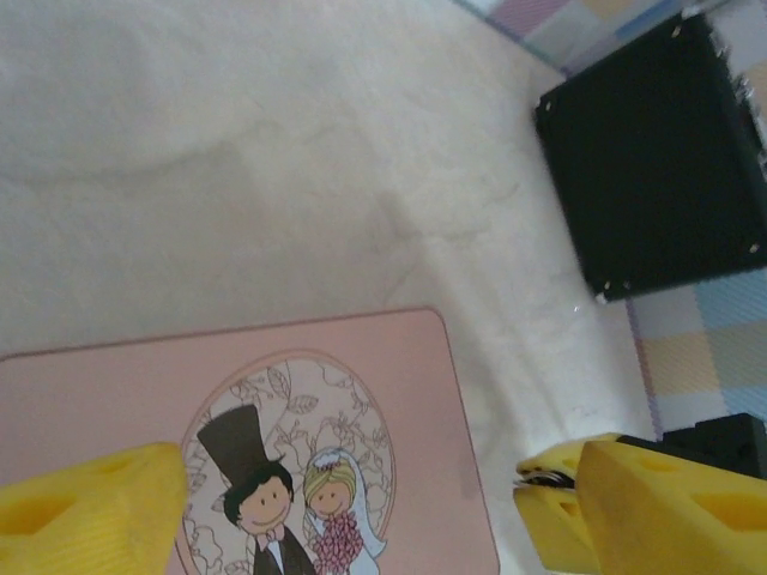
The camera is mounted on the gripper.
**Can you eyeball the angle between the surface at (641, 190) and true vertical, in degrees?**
2 degrees.

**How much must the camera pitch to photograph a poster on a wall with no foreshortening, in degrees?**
47 degrees.

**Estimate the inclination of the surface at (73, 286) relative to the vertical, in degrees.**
90 degrees.

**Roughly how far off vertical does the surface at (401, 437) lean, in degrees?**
90 degrees.

